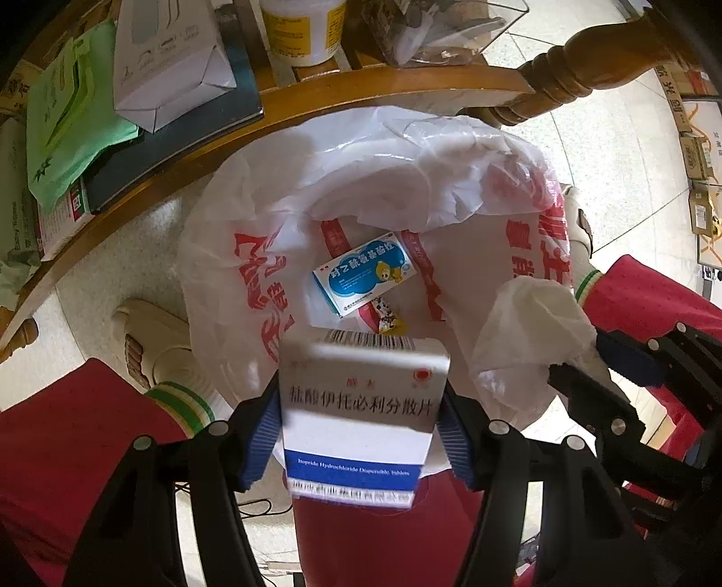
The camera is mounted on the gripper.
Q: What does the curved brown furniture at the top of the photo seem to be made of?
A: Varnished wood
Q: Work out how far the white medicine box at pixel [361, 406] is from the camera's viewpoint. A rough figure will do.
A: 0.09 meters.
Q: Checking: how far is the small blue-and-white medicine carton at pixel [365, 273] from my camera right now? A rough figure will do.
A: 0.30 meters.
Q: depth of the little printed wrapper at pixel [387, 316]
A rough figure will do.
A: 0.34 meters.
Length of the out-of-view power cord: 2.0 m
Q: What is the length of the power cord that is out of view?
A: 2.0 m
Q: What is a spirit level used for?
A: It is used to check whether a surface is perfectly horizontal or vertical.
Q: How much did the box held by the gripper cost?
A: The photo doesn't show its price, so I can't tell.
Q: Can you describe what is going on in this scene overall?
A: A black gripper holds a white medicine box with Chinese text above an open white plastic bag with red lettering. Inside the bag are a small blue-and-white carton and a little wrapper. Around it are a wooden piece of furniture with packages on it, a pale floor, and someone in red trousers and light shoes.
